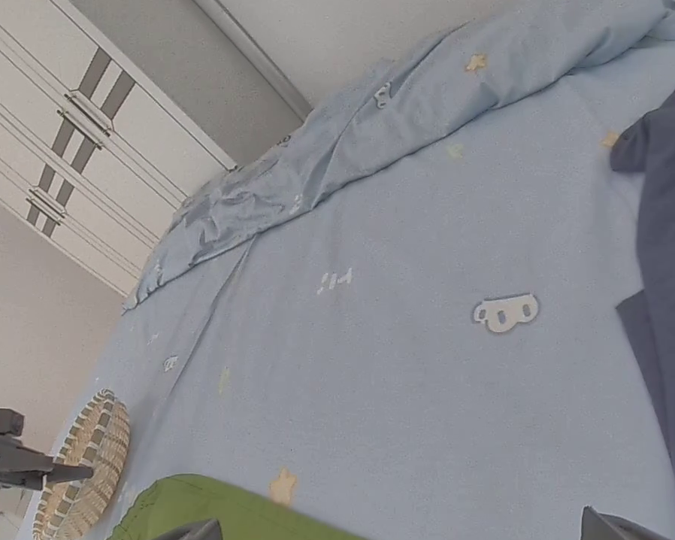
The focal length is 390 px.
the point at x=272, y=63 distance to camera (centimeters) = 161.1
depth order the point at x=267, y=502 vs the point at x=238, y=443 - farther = point at x=238, y=443
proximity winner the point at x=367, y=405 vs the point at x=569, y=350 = point at x=569, y=350
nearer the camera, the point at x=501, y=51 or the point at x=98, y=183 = point at x=501, y=51
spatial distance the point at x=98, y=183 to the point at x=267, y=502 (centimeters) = 182.0
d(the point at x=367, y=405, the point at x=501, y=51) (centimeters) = 48.6
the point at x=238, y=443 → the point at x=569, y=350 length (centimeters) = 33.2
